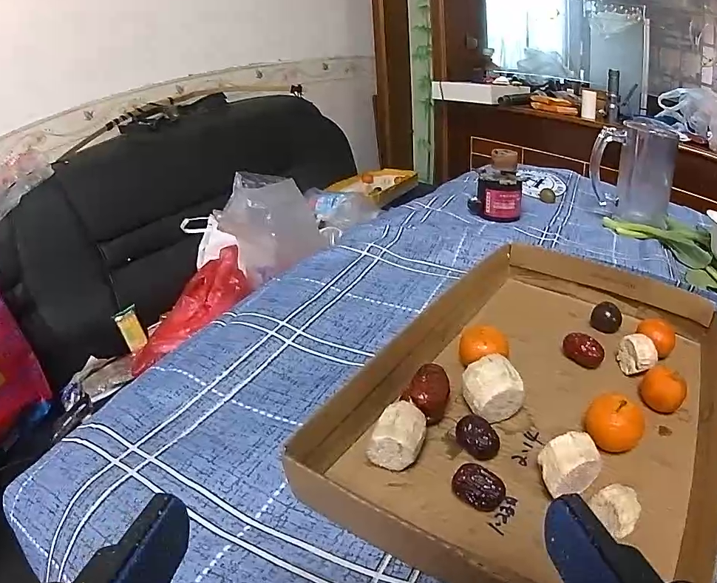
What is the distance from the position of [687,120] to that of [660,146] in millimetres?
715

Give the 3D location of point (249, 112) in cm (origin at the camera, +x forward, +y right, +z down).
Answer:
(125.0, -31.8, -53.7)

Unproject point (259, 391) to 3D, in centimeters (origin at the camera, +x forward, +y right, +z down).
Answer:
(29.3, -6.7, 6.5)

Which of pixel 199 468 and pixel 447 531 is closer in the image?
pixel 447 531

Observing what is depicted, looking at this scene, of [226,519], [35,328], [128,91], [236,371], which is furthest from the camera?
[128,91]

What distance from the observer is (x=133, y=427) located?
9.73 inches

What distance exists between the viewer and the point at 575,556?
2.96 inches

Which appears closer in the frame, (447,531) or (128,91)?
(447,531)

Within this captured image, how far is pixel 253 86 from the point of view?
141.2cm

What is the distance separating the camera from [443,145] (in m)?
1.443

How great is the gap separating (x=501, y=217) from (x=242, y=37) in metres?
1.248

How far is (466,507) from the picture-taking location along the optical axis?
203mm

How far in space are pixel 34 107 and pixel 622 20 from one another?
12.829 ft

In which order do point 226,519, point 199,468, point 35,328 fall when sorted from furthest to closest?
point 35,328, point 199,468, point 226,519

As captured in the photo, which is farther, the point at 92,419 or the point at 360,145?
the point at 360,145

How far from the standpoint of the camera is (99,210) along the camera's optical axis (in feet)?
3.108

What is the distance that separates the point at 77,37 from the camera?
96.6cm

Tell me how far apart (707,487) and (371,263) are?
350mm

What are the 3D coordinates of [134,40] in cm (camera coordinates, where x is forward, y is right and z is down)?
(109.2, -65.8, -78.0)

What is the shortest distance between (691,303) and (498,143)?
1059 mm

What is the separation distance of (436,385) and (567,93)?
1222 millimetres

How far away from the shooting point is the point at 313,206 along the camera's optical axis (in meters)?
1.173

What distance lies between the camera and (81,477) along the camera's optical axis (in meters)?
0.208
